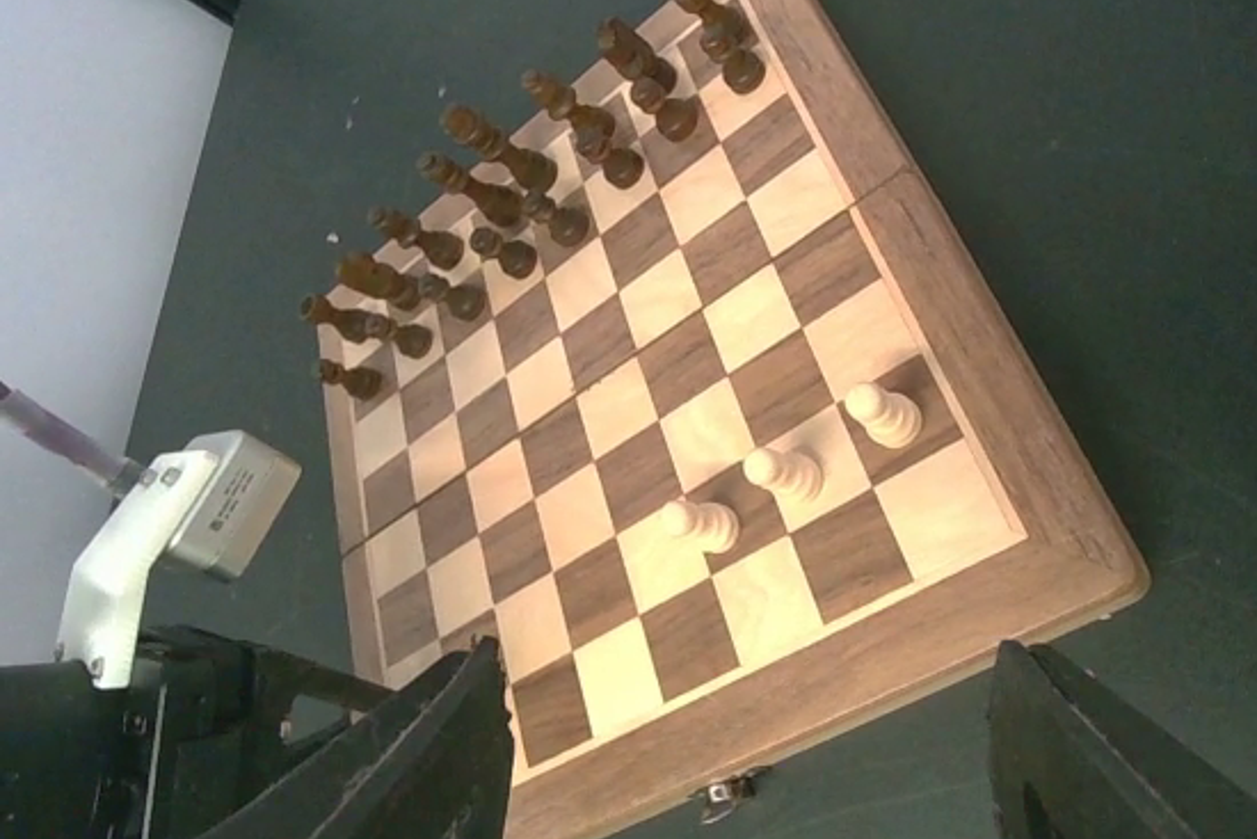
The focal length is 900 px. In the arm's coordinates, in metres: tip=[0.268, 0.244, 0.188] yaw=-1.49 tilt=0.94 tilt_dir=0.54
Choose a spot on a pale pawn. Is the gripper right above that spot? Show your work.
Pale pawn: pixel (885, 412)
Going straight down, the gripper lands at: (1093, 708)
Error right in the image ≈ -0.035 m
Error up in the image ≈ 0.077 m
Image right, in the arm's axes = (cos(yaw), sin(yaw)) = (cos(-1.49), sin(-1.49)) = (0.081, -0.997)
Image up, in the arm's axes = (-sin(yaw), cos(yaw)) = (0.997, 0.081)
Move = error right * image right + error up * image up = -0.035 * (0.081, -0.997) + 0.077 * (0.997, 0.081) = (0.074, 0.041) m
Target = tip + move = (0.268, 0.244) + (0.074, 0.041) = (0.342, 0.285) m
Distance to move = sqrt(0.074^2 + 0.041^2) = 0.085 m
Lined up (within 0.02 m)? 0.085 >= 0.02, so no
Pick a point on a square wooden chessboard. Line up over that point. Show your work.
Square wooden chessboard: pixel (785, 264)
Going straight down, the gripper lands at: (1093, 708)
Error right in the image ≈ -0.074 m
Error up in the image ≈ 0.142 m
Image right, in the arm's axes = (cos(yaw), sin(yaw)) = (cos(-1.49), sin(-1.49)) = (0.081, -0.997)
Image up, in the arm's axes = (-sin(yaw), cos(yaw)) = (0.997, 0.081)
Move = error right * image right + error up * image up = -0.074 * (0.081, -0.997) + 0.142 * (0.997, 0.081) = (0.136, 0.085) m
Target = tip + move = (0.268, 0.244) + (0.136, 0.085) = (0.404, 0.329) m
Distance to move = sqrt(0.136^2 + 0.085^2) = 0.160 m
Lined up before the move (within 0.02 m)? 0.160 >= 0.02, so no
